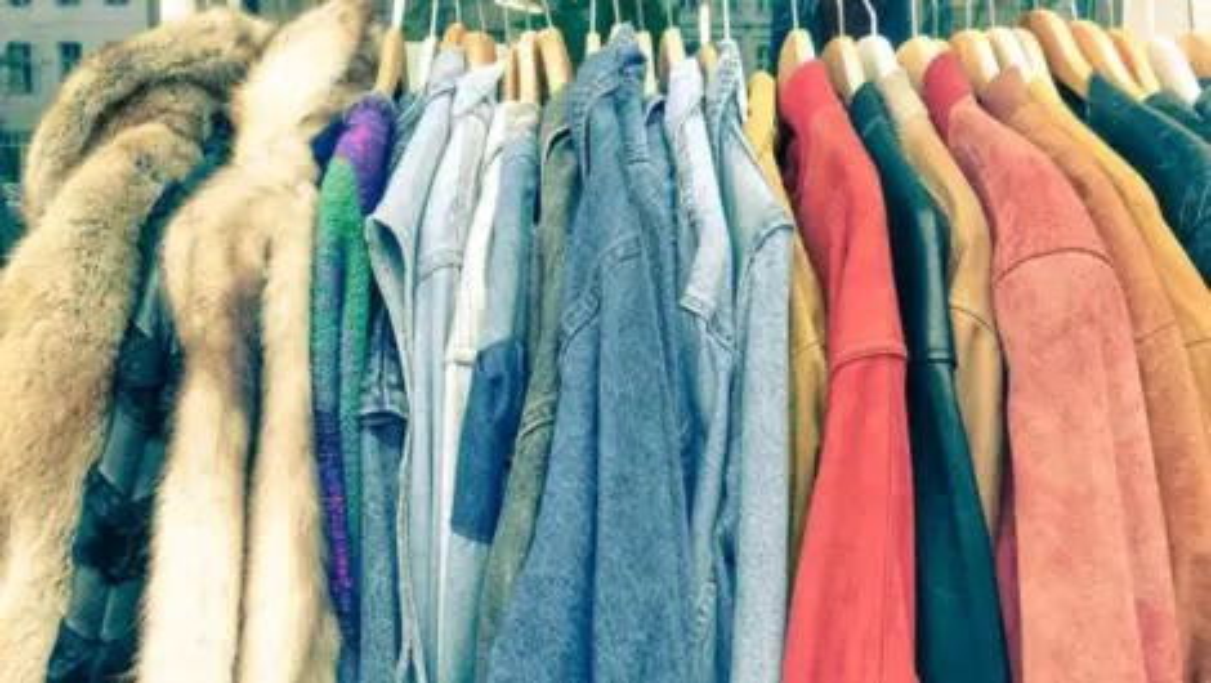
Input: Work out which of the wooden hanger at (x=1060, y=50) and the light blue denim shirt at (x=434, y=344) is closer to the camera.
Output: the light blue denim shirt
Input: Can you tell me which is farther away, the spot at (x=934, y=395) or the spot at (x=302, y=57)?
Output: the spot at (x=302, y=57)
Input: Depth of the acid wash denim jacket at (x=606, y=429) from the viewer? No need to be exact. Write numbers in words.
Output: one hundred thirty-one centimetres
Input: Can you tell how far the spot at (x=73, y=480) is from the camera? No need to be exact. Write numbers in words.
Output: one hundred forty-one centimetres
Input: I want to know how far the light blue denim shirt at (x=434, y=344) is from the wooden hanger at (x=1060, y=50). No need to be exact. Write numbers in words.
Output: seventy-three centimetres
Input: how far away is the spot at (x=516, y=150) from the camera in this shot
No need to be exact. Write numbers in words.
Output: one hundred fifty-one centimetres
